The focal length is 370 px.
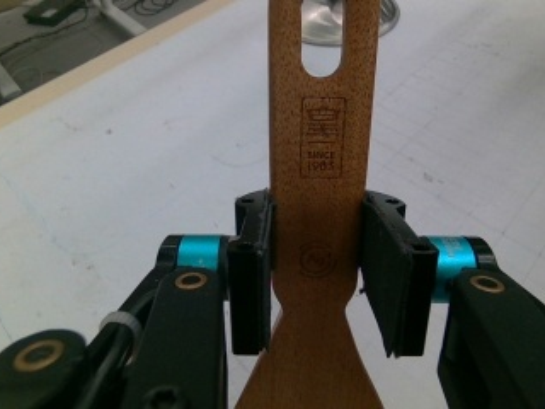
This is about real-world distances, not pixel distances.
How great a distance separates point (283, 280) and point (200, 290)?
3.6 cm

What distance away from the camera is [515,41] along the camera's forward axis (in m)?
0.374

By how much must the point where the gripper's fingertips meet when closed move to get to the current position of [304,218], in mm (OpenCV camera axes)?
(-5, -4, -24)

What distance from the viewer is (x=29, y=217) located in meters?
0.297

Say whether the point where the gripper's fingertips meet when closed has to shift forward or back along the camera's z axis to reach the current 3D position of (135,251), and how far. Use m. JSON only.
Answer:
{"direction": "forward", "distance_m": 0.154}

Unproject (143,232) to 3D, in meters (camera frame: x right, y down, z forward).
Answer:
(-0.096, 0.021, 0.277)

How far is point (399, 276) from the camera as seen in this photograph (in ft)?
0.226

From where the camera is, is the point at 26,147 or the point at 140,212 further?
the point at 26,147

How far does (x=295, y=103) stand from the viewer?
0.265ft

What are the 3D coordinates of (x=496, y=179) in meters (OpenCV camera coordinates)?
(0.169, -0.019, 0.273)

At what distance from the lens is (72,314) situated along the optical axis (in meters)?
0.244

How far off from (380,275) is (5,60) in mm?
2194

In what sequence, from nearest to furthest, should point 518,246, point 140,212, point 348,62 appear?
point 348,62
point 518,246
point 140,212

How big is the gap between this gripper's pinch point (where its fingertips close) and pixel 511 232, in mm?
201

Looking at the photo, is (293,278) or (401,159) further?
(401,159)

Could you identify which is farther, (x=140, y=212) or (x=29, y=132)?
(x=29, y=132)

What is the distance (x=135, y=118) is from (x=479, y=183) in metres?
0.307

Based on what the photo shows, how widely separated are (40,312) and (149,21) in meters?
1.914

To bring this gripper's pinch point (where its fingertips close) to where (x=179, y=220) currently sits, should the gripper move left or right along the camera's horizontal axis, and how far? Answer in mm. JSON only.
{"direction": "left", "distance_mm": 82}

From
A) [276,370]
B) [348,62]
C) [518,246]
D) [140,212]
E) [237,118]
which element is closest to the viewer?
[348,62]

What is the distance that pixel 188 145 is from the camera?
1.078 feet

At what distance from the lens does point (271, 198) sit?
0.088 m

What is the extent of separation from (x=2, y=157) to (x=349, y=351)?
37.2cm

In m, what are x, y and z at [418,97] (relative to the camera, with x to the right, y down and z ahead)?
(0.134, -0.098, 0.336)

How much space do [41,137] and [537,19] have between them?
20.88 inches

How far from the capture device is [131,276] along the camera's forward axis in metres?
0.255

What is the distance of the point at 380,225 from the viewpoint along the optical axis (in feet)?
0.262
